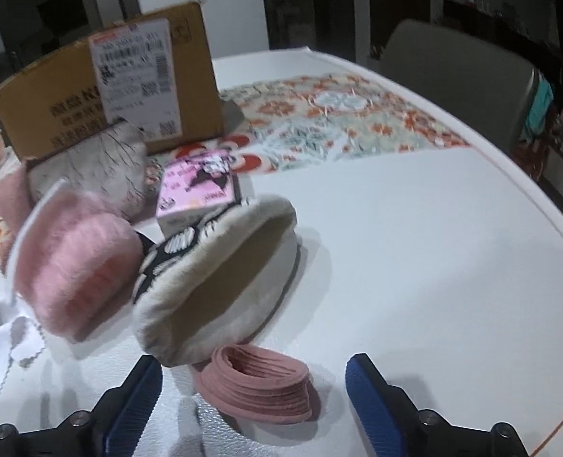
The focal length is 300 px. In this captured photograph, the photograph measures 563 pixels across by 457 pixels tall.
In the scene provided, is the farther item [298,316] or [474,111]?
[474,111]

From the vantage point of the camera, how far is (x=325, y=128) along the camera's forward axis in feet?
1.009

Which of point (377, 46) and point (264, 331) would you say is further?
point (377, 46)

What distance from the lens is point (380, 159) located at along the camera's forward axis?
0.259 meters

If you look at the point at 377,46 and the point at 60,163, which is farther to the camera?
the point at 377,46

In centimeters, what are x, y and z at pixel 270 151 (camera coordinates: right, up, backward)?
(-0.9, 7.4, -27.5)

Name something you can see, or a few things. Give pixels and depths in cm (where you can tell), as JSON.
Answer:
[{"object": "table", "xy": [440, 260], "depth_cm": 17.4}, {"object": "pink ribbed band", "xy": [263, 389]}]

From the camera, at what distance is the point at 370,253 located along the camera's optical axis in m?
0.179

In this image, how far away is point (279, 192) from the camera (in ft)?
0.743

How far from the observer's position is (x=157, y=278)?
0.113 m

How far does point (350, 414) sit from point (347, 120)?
0.300m

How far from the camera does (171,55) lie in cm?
22.4

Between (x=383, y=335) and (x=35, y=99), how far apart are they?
0.350 metres

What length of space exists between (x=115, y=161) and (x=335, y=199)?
0.553ft

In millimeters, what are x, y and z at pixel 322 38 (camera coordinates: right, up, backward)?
(527, 2276, -2964)

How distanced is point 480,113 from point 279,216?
0.403 meters

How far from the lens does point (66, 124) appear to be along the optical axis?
0.226m

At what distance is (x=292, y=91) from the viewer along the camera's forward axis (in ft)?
1.334
